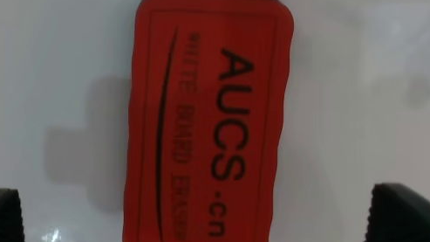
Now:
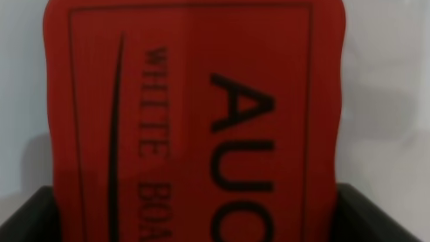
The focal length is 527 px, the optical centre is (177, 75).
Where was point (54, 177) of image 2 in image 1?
[130, 99]
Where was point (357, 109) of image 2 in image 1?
[301, 82]
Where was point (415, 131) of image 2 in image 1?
[333, 98]
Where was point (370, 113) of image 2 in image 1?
[308, 85]
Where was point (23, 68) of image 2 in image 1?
[111, 40]
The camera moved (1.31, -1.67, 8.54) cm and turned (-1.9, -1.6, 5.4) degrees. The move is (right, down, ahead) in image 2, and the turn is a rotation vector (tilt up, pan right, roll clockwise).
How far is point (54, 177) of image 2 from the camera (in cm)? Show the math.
Same point in image 1: (130, 99)
Lens distortion: small
Without the rotation = (130, 99) rotated by (1.9, 1.6, -5.4) degrees = (146, 85)
Parallax in x = 146 − 54 = 92 px
Pixels from centre = 146 − 177 = -31 px
Depth = (focal length × move right − pixels from centre × move ahead) ÷ parallax = (527 × 1.31 − (-31) × 8.54) ÷ 92 = (690.37 − (-264.74)) ÷ 92 = 955.11 ÷ 92 = 10.4 cm
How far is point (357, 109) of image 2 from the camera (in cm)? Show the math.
Same point in image 1: (301, 82)
Lens distortion: small
Without the rotation = (301, 82) rotated by (1.9, 1.6, -5.4) degrees = (316, 52)
Parallax in y = 52 − 109 = -57 px
Pixels from centre = 52 − 75 = -23 px
Depth = (focal length × move down − pixels from centre × move ahead) ÷ parallax = (527 × (-1.67) − (-23) × 8.54) ÷ (-57) = (-880.09 − (-196.42)) ÷ (-57) = -683.67 ÷ (-57) = 12.0 cm
